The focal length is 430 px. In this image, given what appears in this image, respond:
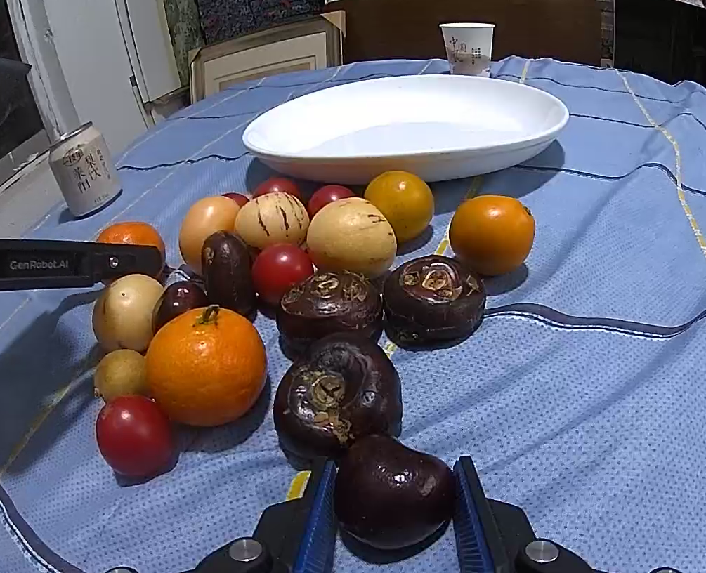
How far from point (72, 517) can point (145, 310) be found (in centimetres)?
10.1

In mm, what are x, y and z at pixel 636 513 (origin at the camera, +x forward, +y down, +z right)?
(93, 63, 82)

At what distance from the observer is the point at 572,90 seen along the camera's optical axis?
47.6 centimetres

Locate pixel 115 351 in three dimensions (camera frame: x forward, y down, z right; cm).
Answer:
(17.1, 2.4, -10.7)

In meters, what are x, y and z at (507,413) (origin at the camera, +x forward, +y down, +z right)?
(0.135, 0.042, 0.052)

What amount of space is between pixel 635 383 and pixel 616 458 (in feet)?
0.12

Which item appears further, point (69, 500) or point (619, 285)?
point (619, 285)

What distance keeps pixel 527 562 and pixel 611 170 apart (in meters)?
0.30

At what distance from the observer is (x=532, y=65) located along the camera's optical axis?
1.924 feet

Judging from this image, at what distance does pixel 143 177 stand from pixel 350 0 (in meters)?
1.20

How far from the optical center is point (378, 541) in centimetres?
9.8

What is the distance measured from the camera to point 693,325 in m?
0.14

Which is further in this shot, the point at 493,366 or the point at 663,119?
the point at 663,119

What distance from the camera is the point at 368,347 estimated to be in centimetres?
14.6

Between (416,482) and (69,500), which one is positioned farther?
(69,500)

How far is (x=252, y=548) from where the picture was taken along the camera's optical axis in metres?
0.07

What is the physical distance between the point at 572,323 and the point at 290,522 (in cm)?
13.7

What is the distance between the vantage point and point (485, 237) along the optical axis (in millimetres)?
180

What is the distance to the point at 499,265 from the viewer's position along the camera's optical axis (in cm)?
18.3

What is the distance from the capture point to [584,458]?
0.11 metres

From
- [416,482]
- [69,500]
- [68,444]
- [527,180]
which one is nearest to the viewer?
[416,482]

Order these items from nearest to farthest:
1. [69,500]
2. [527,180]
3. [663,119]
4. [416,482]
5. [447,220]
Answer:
[416,482]
[69,500]
[447,220]
[527,180]
[663,119]

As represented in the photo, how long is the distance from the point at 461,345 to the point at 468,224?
55mm
